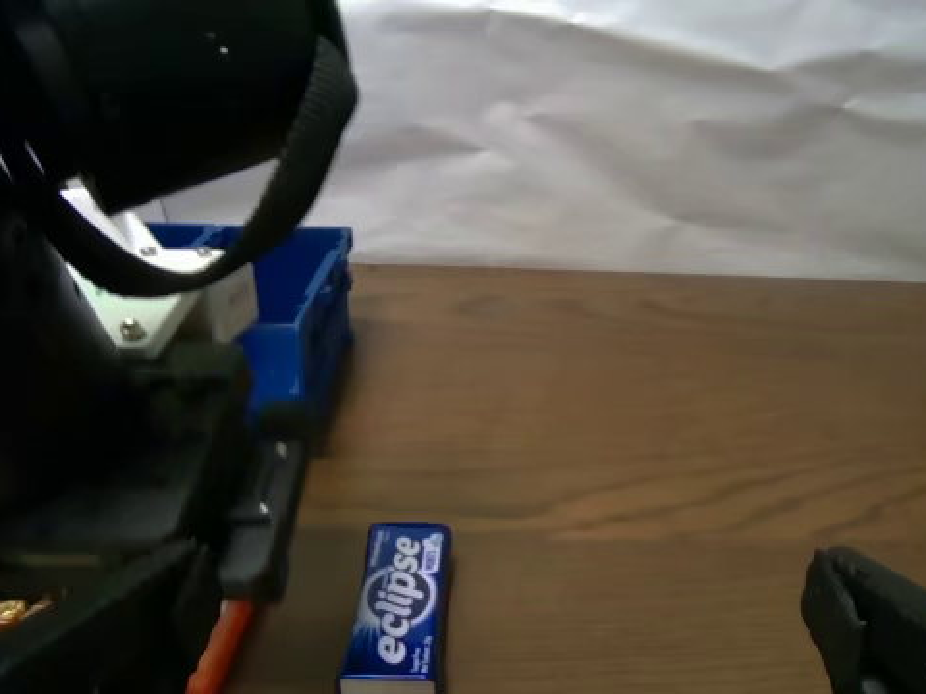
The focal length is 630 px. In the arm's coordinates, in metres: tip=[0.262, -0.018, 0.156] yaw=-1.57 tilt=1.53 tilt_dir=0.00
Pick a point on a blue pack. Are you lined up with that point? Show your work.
Blue pack: at (394, 656)
Going straight down, the gripper lands: below the image
Offset right in the image ≈ -0.042 m
Offset up in the image ≈ 0.074 m
Image right, in the arm's axes = (cos(yaw), sin(yaw)) = (cos(-1.57), sin(-1.57)) = (0.001, -1.000)
Image up, in the arm's axes = (-sin(yaw), cos(yaw)) = (1.000, 0.001)
Move = offset right × image right + offset up × image up = -0.042 × (0.001, -1.000) + 0.074 × (1.000, 0.001) = (0.074, 0.042) m
Target = tip + move = (0.262, -0.018) + (0.074, 0.042) = (0.336, 0.024) m
Distance to move = √(0.074² + 0.042²) = 0.085 m
Lined up (within 0.02 m)? 0.085 ≥ 0.02, so no
